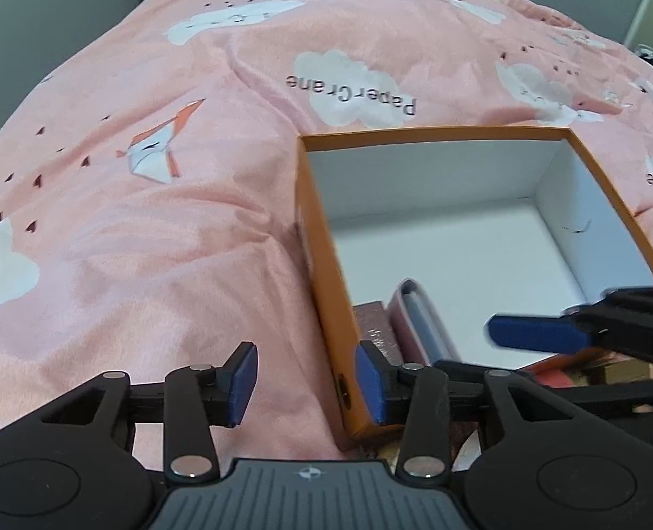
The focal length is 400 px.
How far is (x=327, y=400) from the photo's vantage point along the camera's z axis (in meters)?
0.274

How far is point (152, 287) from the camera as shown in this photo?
0.225 m

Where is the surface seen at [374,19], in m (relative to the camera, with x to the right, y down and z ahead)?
(0.070, -0.344, 0.477)

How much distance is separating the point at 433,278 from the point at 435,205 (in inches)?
3.51

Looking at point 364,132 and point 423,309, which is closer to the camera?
point 423,309

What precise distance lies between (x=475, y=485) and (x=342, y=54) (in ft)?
1.693

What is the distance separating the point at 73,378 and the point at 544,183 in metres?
0.480

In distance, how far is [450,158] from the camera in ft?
1.147

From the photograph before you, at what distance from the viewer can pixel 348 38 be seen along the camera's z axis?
0.467m

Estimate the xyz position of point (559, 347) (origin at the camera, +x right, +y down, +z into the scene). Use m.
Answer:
(0.107, 0.038, 0.156)

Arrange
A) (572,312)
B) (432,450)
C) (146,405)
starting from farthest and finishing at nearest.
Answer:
(572,312) > (146,405) > (432,450)

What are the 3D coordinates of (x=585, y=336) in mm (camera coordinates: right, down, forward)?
(114, 32, 145)

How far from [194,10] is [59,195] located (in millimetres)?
497

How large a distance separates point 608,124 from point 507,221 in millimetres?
354

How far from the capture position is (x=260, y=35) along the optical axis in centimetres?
44.3

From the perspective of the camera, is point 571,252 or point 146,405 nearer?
point 146,405

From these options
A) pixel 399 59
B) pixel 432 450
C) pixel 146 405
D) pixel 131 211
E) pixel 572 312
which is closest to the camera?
pixel 432 450

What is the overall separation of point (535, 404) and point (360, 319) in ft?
0.565

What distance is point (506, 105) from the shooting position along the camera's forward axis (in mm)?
496

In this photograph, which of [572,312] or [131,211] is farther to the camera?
[131,211]

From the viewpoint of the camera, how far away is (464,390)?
91 mm

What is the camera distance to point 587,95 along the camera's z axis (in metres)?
0.581

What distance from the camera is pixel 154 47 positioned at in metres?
0.472
